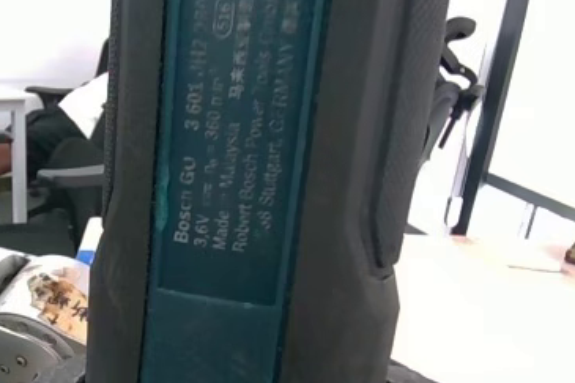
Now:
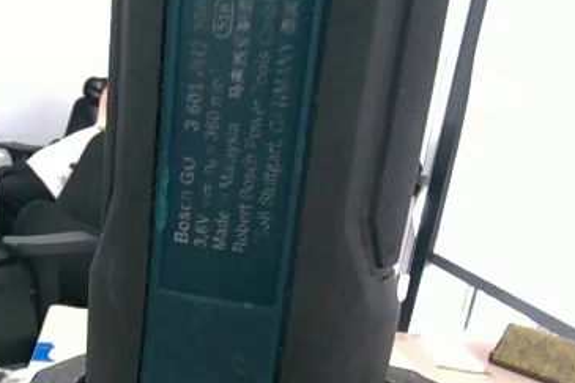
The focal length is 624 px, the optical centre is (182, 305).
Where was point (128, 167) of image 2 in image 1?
on the gripper
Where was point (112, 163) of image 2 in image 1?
on the gripper
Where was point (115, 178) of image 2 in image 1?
on the gripper
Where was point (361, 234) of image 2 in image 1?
on the gripper
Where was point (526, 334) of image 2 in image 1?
out of view
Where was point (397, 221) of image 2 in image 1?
on the gripper
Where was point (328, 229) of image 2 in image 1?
on the gripper
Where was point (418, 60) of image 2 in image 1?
on the gripper
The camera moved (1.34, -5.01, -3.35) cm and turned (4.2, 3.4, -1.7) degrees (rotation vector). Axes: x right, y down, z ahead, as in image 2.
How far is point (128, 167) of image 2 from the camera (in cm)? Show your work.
In image 1: it moves with the camera, so can't triangulate
Estimated depth ~ 6.5 cm
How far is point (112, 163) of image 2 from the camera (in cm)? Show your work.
In image 1: it moves with the camera, so can't triangulate
Estimated depth ~ 6.7 cm
